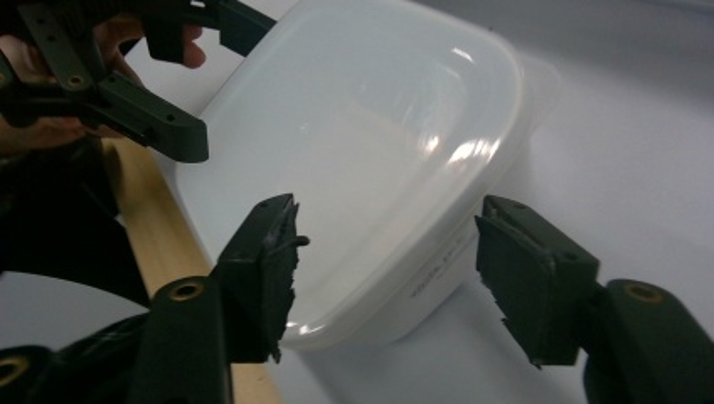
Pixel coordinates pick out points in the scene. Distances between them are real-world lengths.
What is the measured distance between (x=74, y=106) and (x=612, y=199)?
0.668 feet

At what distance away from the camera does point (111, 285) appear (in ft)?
1.415

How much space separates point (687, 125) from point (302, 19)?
0.164 metres

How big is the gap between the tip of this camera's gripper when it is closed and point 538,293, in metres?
0.050

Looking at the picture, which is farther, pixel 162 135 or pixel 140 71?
pixel 140 71

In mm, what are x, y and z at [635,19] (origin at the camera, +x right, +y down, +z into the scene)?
(125, -82, 163)

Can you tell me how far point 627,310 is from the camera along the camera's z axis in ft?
0.200

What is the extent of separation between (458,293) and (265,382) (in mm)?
111

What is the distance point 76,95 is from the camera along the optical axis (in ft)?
0.432

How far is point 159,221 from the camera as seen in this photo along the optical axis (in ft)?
0.944

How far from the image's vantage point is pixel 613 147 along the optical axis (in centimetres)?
14.5

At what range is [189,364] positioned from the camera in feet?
0.159

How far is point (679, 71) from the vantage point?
0.478 ft

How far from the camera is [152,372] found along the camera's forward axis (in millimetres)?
47

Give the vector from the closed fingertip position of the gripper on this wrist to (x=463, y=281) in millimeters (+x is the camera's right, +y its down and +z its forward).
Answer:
(35, 26, 37)

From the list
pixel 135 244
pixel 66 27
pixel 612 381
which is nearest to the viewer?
pixel 612 381

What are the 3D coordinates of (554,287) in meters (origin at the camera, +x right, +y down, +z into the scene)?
(0.038, 0.016, 0.069)

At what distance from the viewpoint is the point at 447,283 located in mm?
152

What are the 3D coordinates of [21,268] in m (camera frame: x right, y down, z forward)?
(-0.325, 0.065, 0.353)

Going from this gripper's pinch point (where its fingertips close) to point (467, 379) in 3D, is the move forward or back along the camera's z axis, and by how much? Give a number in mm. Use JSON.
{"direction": "forward", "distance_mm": 22}

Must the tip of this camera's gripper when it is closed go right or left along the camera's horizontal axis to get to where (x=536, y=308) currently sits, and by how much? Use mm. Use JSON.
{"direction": "right", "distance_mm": 27}

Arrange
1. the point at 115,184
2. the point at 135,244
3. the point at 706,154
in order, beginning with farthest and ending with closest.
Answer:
the point at 115,184 → the point at 135,244 → the point at 706,154

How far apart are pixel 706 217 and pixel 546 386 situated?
78 mm

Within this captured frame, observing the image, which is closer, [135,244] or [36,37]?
[36,37]

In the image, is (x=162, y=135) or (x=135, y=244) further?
(x=135, y=244)
